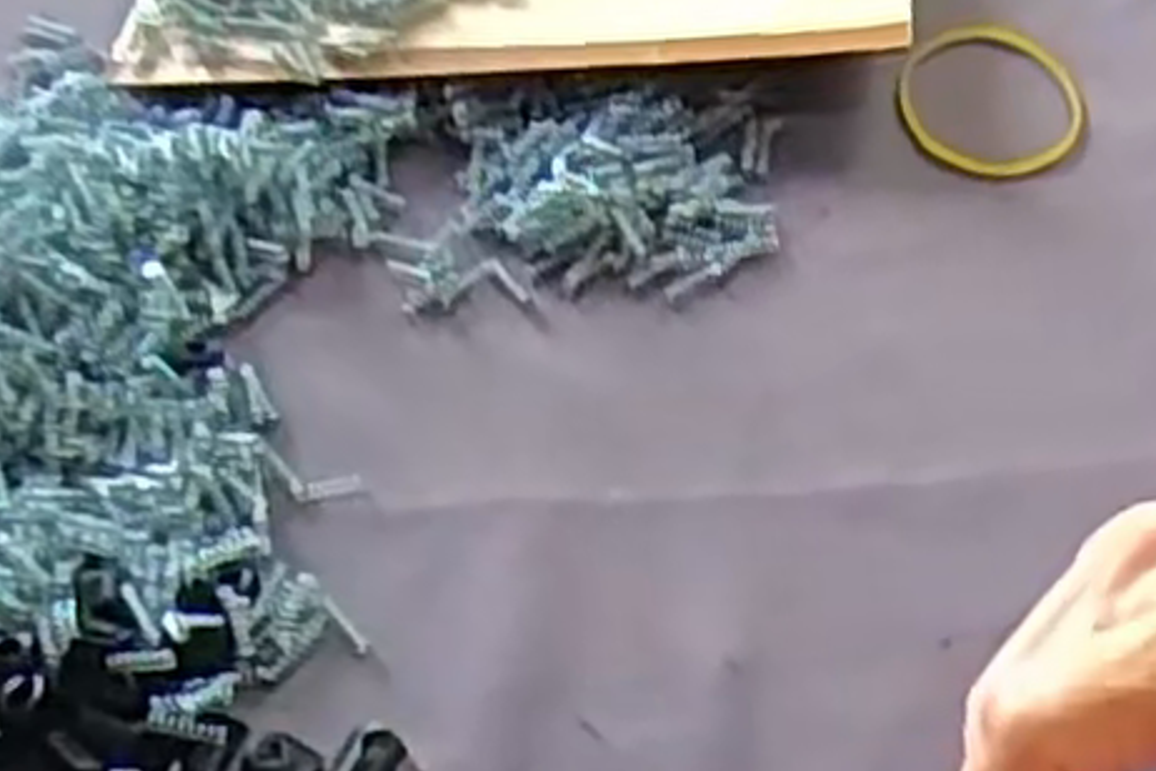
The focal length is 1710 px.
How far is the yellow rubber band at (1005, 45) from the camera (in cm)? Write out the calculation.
Edge pixels: (895, 102), (1086, 102)
Actual span ≈ 4.8 cm
Span in the image = 1086 - 895 = 191 px
Distance = focal length · actual span / span in the image = 1710 · 4.8 / 191 = 43.0 cm
